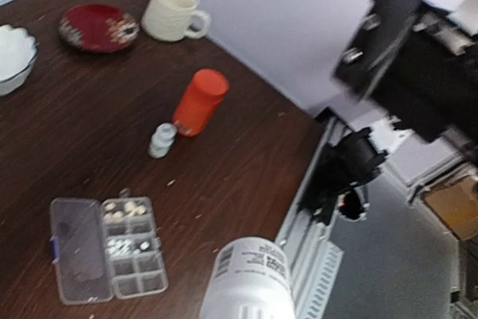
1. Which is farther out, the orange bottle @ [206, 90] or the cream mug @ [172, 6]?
The cream mug lies farther out.
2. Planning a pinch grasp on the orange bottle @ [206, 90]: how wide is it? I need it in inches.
Roughly 2.0 inches.
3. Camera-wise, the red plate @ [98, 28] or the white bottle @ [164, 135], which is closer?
The white bottle is closer.
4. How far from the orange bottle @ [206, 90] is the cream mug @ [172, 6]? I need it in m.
About 0.250 meters, straight-line.
